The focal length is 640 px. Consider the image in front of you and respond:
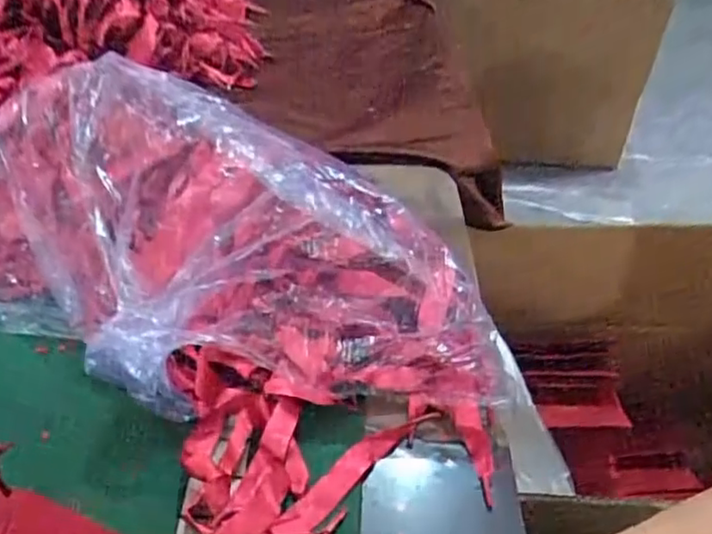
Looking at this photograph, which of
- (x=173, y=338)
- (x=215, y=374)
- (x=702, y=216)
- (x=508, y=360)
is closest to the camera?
(x=173, y=338)

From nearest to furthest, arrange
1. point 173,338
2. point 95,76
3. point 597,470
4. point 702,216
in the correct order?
point 173,338, point 95,76, point 597,470, point 702,216

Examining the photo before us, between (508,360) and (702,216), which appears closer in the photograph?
(508,360)

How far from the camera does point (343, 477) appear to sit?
441 millimetres

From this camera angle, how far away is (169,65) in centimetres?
88.9

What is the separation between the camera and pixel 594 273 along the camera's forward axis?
0.845 meters

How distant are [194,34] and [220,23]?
0.205ft

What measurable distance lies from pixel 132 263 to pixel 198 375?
99 millimetres

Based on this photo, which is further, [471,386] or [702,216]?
[702,216]

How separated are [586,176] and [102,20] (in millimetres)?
1084

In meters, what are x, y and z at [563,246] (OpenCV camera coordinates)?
(0.258, -0.023, 0.805)

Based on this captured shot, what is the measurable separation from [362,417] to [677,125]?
148.7 cm

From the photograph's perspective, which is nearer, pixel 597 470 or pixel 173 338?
pixel 173 338

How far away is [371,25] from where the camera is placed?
3.223 ft

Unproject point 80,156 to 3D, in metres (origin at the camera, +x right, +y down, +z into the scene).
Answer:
(-0.225, -0.088, 0.534)

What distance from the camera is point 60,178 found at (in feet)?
1.777

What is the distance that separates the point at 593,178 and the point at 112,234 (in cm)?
127.9

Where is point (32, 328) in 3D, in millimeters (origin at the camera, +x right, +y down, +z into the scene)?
(-277, 54, 545)

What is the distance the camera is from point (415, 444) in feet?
1.538

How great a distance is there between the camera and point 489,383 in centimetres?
44.6

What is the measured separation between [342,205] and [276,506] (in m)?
0.232

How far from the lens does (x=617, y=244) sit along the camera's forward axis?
2.690 feet

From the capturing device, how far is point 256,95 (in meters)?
0.863
